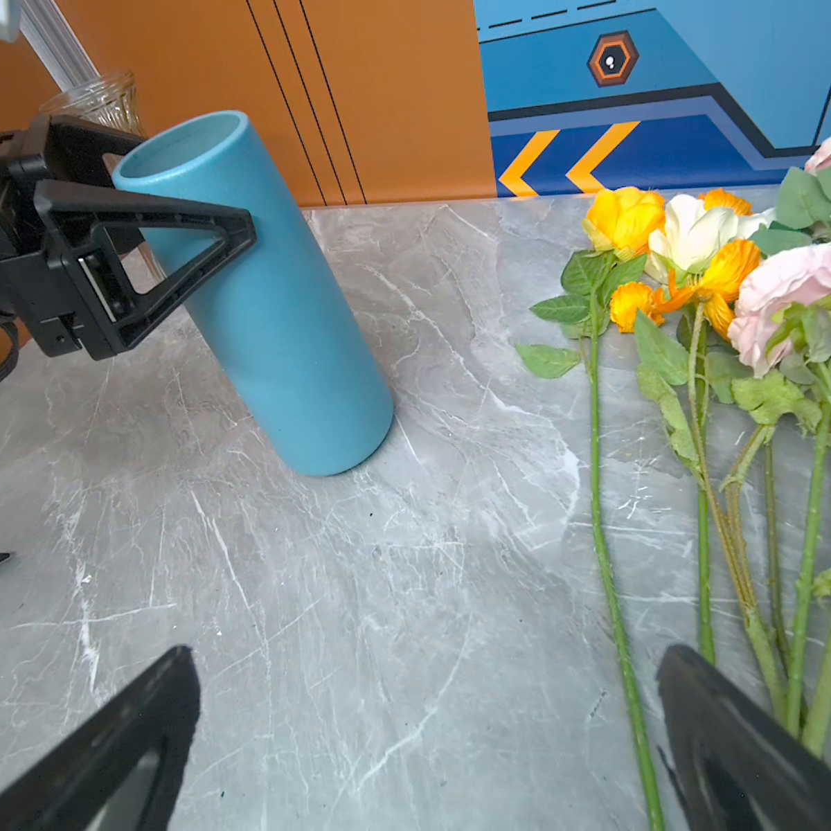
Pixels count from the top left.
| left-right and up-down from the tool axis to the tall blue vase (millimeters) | 85 left, 11 up |
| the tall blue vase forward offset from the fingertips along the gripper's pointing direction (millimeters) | 193 |
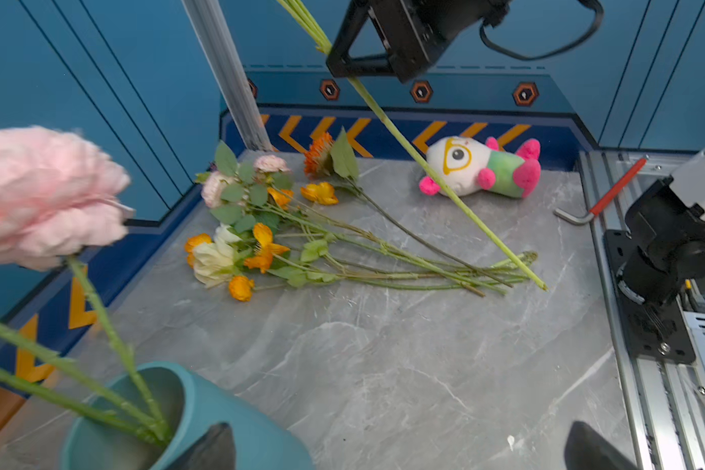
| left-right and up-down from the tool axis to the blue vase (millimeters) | 175 left, 117 down |
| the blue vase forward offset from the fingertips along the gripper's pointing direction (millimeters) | 71 |
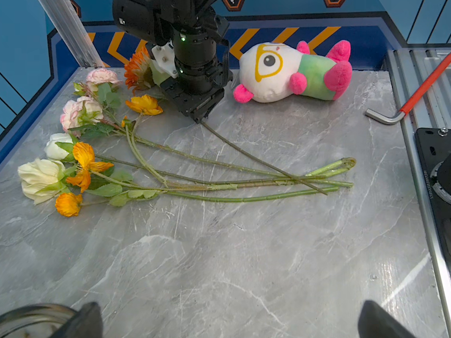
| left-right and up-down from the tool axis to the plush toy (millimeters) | 90 right, 21 up |
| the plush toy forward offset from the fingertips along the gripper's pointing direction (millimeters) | 401 |
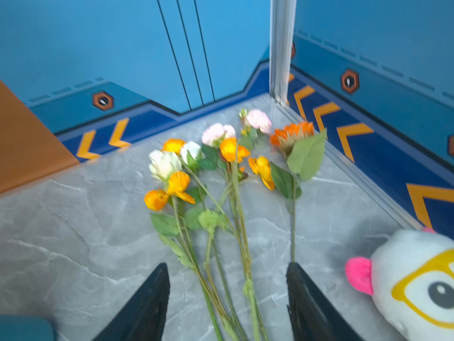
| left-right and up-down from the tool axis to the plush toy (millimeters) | 203 right, 103 down |
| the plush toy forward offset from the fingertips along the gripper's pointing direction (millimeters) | 49 |
